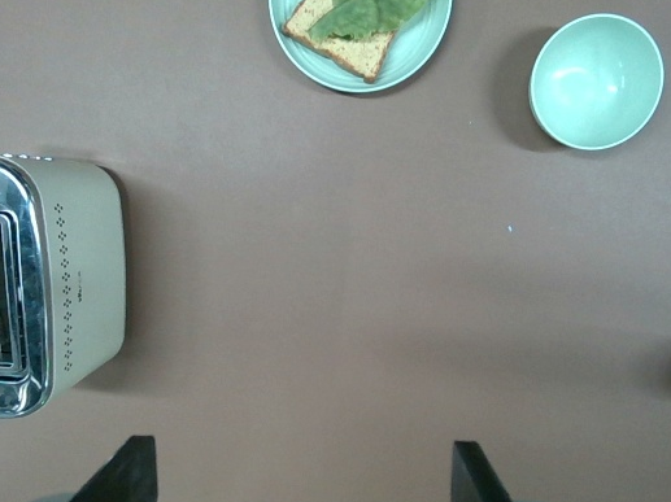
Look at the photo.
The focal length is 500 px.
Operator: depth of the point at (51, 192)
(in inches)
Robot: The point at (51, 192) sits about 18 in away.
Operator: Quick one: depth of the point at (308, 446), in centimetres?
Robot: The point at (308, 446) sits about 65 cm away.
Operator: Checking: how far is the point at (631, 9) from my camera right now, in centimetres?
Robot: I'd say 56 cm.
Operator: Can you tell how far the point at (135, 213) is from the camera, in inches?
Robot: The camera is 24 in from the point at (135, 213).
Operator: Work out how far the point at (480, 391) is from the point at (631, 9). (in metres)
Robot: Estimated: 0.47 m.
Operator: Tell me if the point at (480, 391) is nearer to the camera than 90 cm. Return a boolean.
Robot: True
